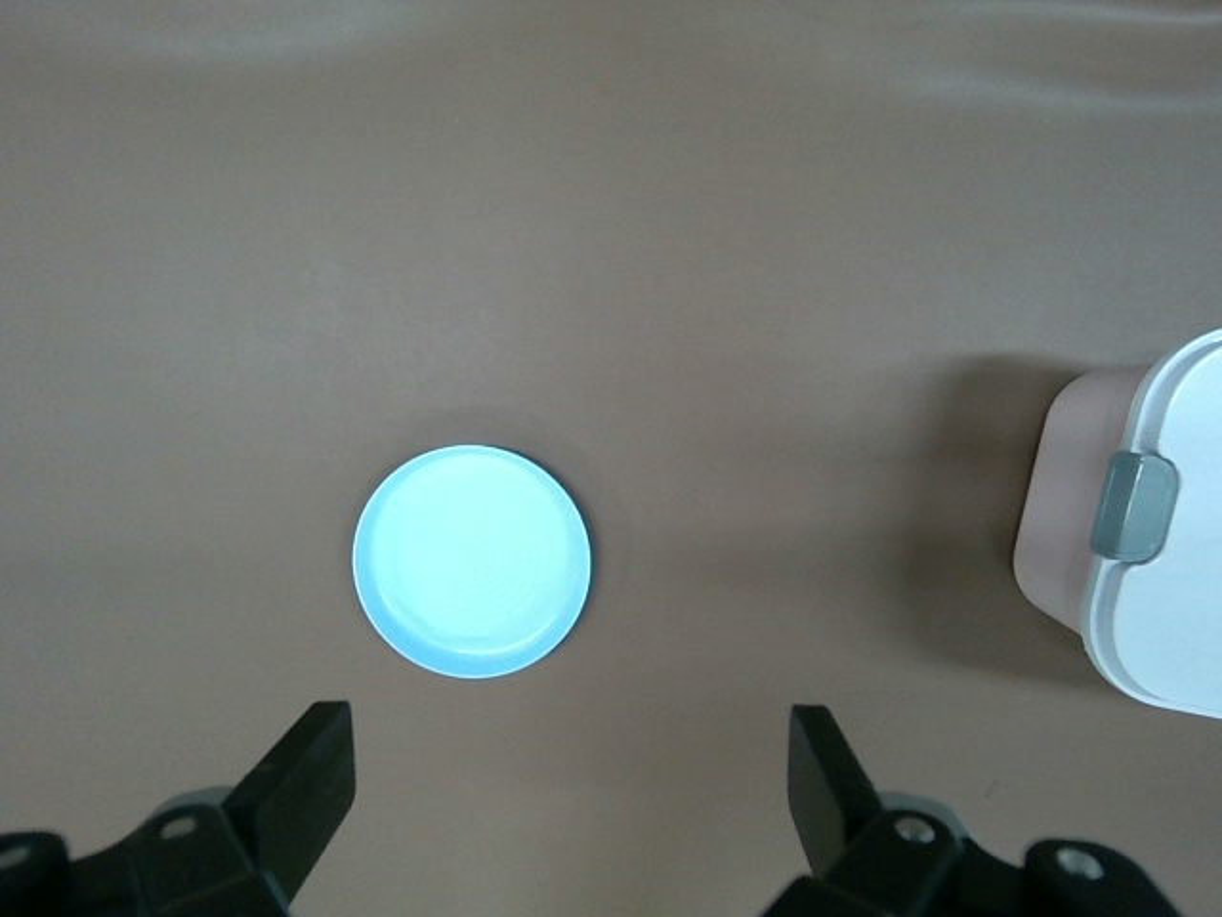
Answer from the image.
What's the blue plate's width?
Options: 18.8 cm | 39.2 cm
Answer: 18.8 cm
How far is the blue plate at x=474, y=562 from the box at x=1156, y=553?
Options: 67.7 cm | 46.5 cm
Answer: 46.5 cm
